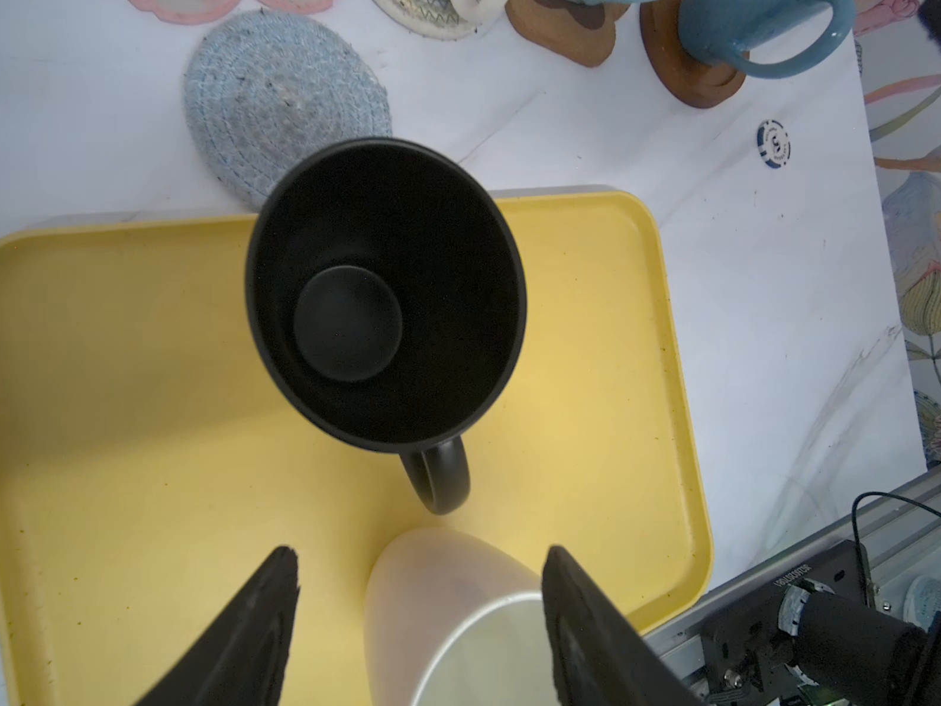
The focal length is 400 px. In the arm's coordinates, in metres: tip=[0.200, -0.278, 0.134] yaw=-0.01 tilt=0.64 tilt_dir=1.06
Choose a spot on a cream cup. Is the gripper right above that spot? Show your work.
Cream cup: at (449, 590)
Going straight down, the gripper lands at: (337, 470)
Offset right in the picture ≈ 0.027 m
Offset up in the picture ≈ -0.026 m
Picture right, in the arm's axes = (cos(yaw), sin(yaw)) = (cos(-0.01), sin(-0.01)) = (1.000, -0.010)
Picture up, in the arm's axes = (-sin(yaw), cos(yaw)) = (0.010, 1.000)
Move = offset right · picture right + offset up · picture up = 0.027 · (1.000, -0.010) + (-0.026) · (0.010, 1.000) = (0.027, -0.026) m
Goal = tip + move = (0.200, -0.278) + (0.027, -0.026) = (0.227, -0.304) m
Length of the move = √(0.027² + (-0.026)²) = 0.037 m
Lined up (within 0.02 m)? 0.037 ≥ 0.02, so no
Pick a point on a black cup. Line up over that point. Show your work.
Black cup: at (387, 295)
Going straight down, the gripper lands at: (337, 470)
Offset right in the picture ≈ 0.023 m
Offset up in the picture ≈ 0.087 m
Picture right, in the arm's axes = (cos(yaw), sin(yaw)) = (cos(-0.01), sin(-0.01)) = (1.000, -0.010)
Picture up, in the arm's axes = (-sin(yaw), cos(yaw)) = (0.010, 1.000)
Move = offset right · picture right + offset up · picture up = 0.023 · (1.000, -0.010) + 0.087 · (0.010, 1.000) = (0.024, 0.087) m
Goal = tip + move = (0.200, -0.278) + (0.024, 0.087) = (0.224, -0.191) m
Length of the move = √(0.024² + 0.087²) = 0.090 m
Lined up already (within 0.02 m)? 0.090 ≥ 0.02, so no
